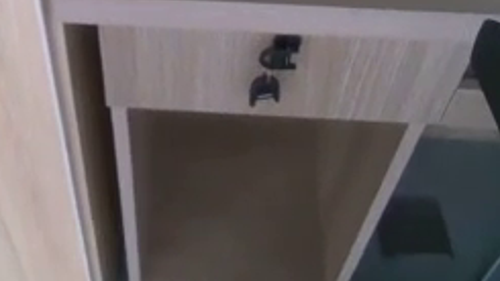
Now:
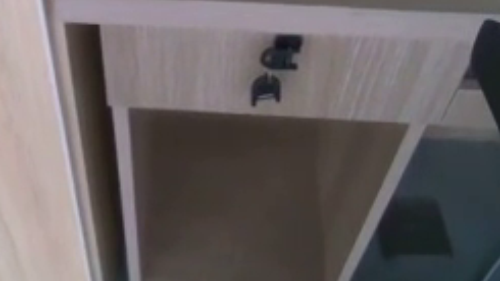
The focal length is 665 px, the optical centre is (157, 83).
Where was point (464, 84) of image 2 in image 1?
[463, 84]
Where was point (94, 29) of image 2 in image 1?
[93, 30]
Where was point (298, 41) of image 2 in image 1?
[297, 41]
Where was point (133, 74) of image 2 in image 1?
[132, 74]
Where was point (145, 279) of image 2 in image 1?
[145, 279]
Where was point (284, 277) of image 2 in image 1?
[284, 277]
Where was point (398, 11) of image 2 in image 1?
[397, 11]
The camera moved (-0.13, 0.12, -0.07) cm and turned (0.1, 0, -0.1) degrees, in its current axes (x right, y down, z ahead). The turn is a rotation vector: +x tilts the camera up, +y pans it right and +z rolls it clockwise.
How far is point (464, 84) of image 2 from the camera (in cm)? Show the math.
Match in image 1: (463, 84)
Lens distortion: small
Corrected for the turn = (463, 84) rotated by (-0.1, 0, 0.1) degrees = (463, 86)
Parallax in y = 86 - 84 = 2 px, too small to triangulate
Depth by eye ≈ 55.4 cm
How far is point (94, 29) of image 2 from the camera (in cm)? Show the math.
Match in image 1: (93, 30)
Lens distortion: small
Corrected for the turn = (93, 30) rotated by (-0.1, 0, 0.1) degrees = (93, 31)
Parallax in y = 31 - 29 = 2 px, too small to triangulate
Depth by eye ≈ 60.2 cm
